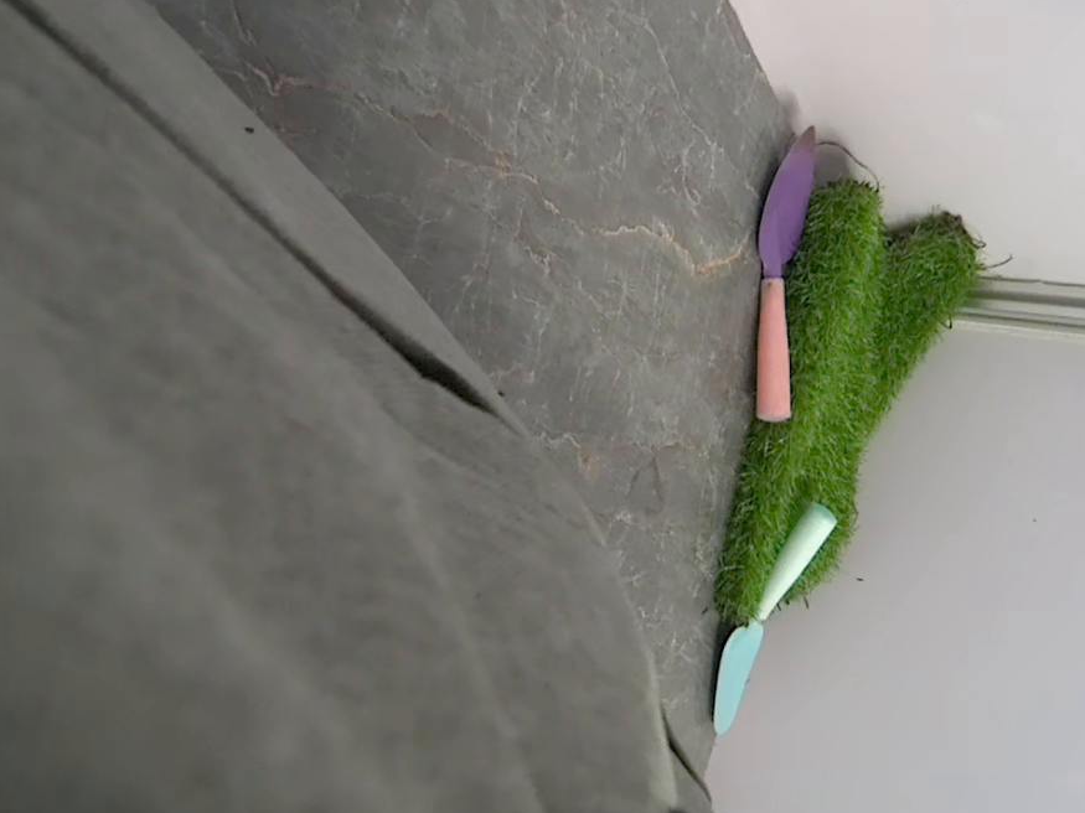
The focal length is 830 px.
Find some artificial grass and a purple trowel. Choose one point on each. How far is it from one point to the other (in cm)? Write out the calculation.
Artificial grass: at (923, 281), depth ≈ 75.2 cm
Purple trowel: at (790, 188), depth ≈ 64.4 cm
Offset in the image plane ≈ 15.6 cm
Depth offset = 75.2 − 64.4 = 10.8 cm
Distance = √(offset in the image plane² + depth offset²) = √(15.6² + 10.8²) = 19.0 cm
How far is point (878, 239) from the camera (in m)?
0.68
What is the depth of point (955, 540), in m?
0.75
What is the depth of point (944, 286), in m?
0.76
